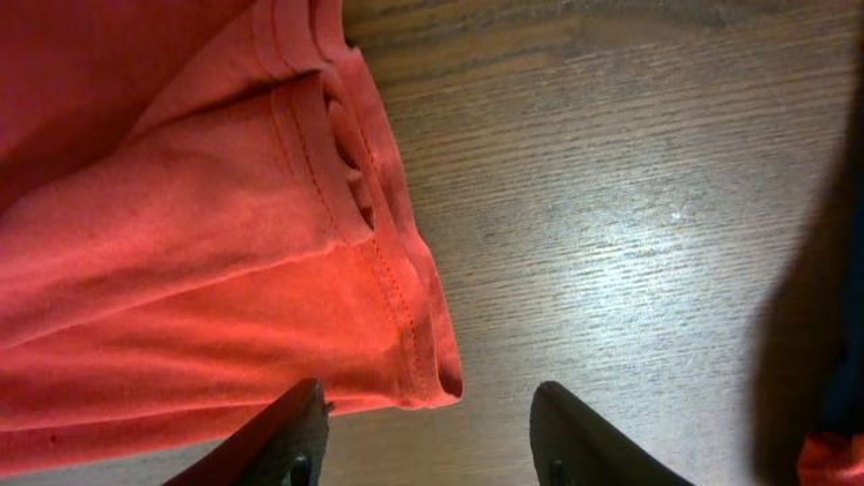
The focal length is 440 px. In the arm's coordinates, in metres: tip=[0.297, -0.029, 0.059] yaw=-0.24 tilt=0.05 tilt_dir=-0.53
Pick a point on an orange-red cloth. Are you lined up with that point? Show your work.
Orange-red cloth: at (218, 267)
Where the gripper would land: (419, 263)
Gap right in the image ≈ -0.070 m
Gap up in the image ≈ -0.001 m
Image right, in the arm's axes = (cos(yaw), sin(yaw)) = (cos(-0.24), sin(-0.24)) = (0.971, -0.238)
Image up, in the arm's axes = (-sin(yaw), cos(yaw)) = (0.238, 0.971)
Move = gap right * image right + gap up * image up = -0.070 * (0.971, -0.238) + (-0.001) * (0.238, 0.971) = (-0.068, 0.016) m
Goal = tip + move = (0.297, -0.029) + (-0.068, 0.016) = (0.229, -0.013) m
Distance to move = sqrt((-0.068)^2 + 0.016^2) = 0.070 m
Lined up (within 0.02 m)? 0.070 >= 0.02, so no
